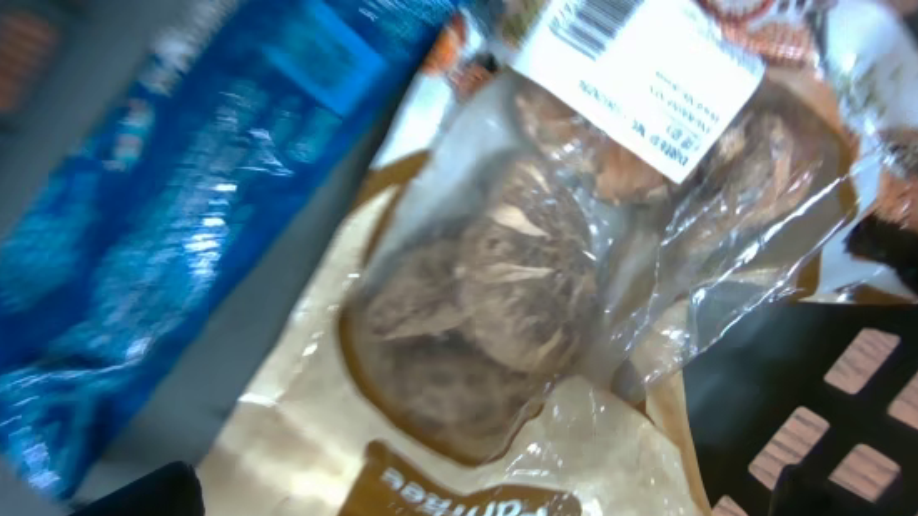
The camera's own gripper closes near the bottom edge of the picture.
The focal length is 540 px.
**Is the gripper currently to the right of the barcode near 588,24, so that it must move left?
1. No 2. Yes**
1.

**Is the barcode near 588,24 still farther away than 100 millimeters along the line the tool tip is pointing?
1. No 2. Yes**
1.

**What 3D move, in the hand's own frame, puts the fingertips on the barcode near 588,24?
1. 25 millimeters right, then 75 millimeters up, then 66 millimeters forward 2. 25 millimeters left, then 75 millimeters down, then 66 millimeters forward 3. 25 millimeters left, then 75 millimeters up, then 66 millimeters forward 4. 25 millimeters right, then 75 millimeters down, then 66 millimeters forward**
1.

